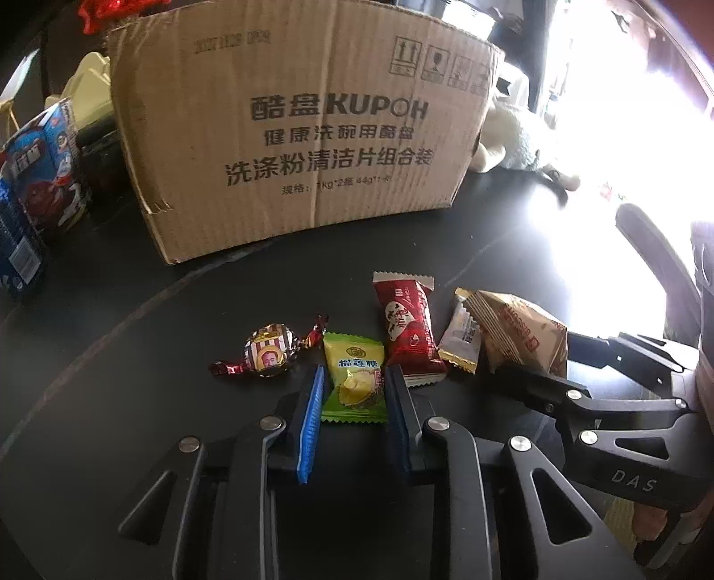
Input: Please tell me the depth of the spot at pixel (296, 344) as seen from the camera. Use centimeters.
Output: 12.6 centimeters.
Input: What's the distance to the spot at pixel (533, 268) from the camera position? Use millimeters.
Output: 208 millimeters.
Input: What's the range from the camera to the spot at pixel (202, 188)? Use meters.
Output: 0.120 meters.
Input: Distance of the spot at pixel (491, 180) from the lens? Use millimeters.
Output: 303 millimeters.
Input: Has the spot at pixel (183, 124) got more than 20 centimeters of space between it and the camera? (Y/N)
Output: N.
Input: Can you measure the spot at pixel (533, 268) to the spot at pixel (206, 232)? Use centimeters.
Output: 25.9 centimeters.
